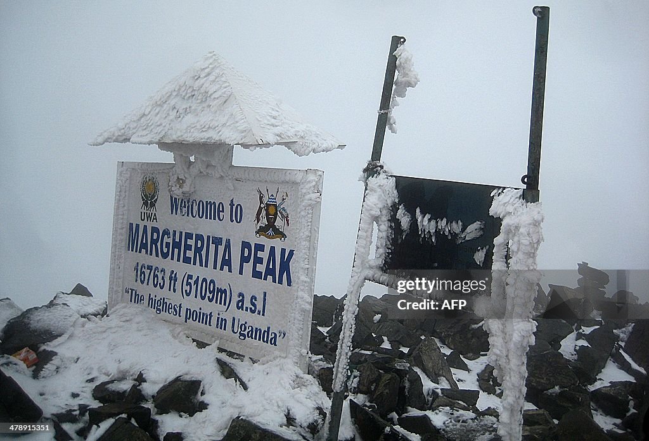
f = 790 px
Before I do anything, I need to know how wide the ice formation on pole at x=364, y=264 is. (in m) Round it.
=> 0.12
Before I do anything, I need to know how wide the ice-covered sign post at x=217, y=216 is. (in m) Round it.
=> 1.03
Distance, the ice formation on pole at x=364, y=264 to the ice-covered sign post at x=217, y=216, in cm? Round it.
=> 88
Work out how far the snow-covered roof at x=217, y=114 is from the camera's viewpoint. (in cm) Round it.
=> 374
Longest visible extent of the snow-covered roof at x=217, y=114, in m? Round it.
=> 1.15
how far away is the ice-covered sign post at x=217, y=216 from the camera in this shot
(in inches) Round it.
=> 157
